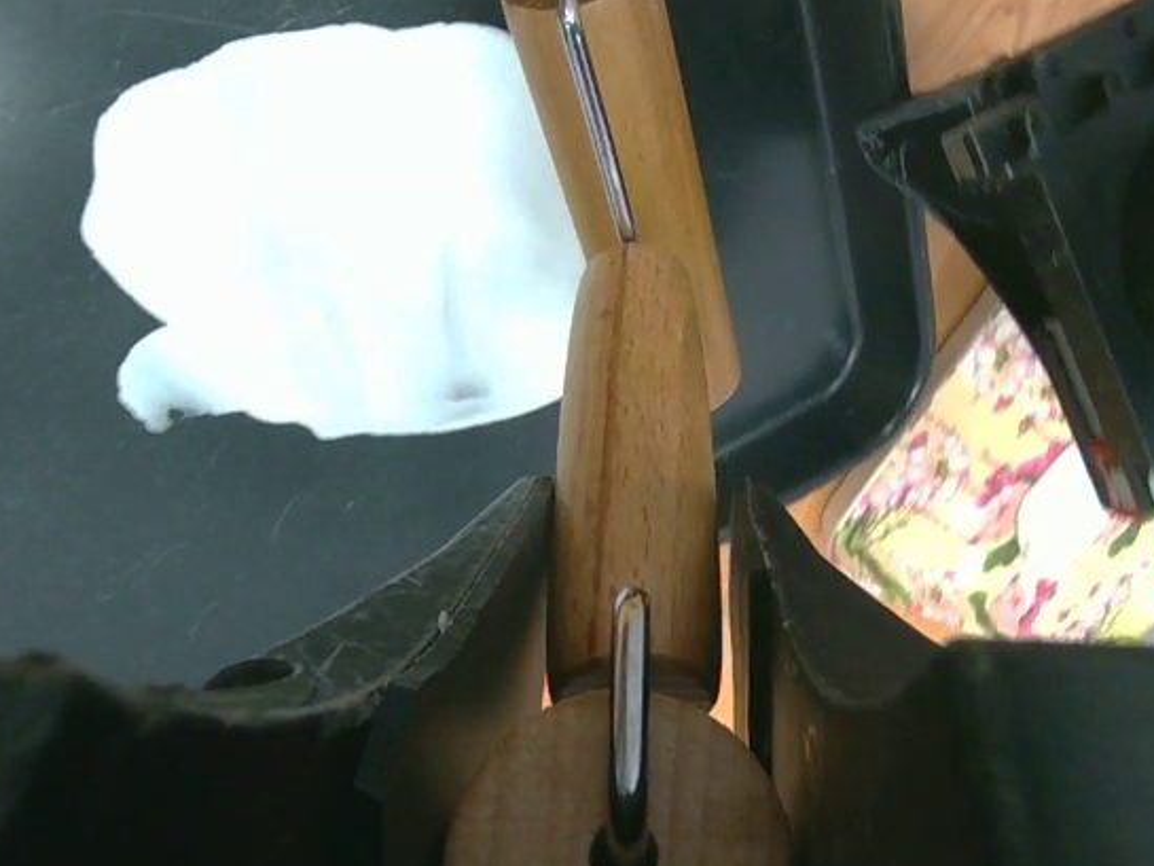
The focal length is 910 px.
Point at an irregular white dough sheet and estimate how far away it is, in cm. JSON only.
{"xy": [329, 212], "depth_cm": 22.3}
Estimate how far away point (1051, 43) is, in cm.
17.5
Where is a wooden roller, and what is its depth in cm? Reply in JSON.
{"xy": [634, 433], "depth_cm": 13.5}
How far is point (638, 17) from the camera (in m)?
0.163
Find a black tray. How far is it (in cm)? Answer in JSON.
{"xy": [5, 528], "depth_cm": 22.4}
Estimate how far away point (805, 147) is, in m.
0.277
